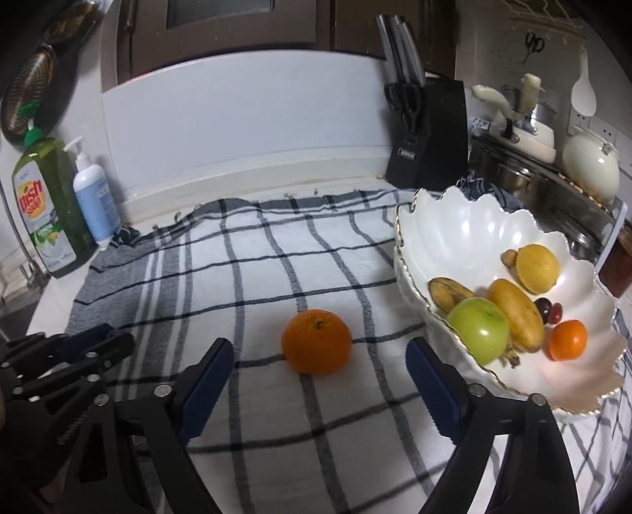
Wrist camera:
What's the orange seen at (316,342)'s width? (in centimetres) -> About 4.8 centimetres.
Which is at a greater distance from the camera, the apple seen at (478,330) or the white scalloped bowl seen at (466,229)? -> The white scalloped bowl.
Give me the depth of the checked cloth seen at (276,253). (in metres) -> About 0.269 metres.
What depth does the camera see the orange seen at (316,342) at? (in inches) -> About 5.8 inches.
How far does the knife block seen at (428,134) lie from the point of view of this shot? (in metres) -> About 0.327 metres.
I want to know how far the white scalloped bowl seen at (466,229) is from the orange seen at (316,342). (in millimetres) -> About 235 millimetres.
